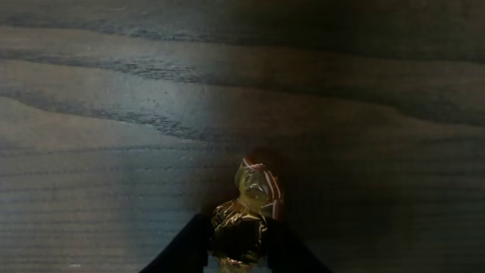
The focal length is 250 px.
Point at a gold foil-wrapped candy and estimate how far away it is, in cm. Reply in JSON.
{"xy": [238, 246], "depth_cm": 8.5}
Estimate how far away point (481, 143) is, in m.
0.085
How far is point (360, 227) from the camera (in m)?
0.095
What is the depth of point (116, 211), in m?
0.095
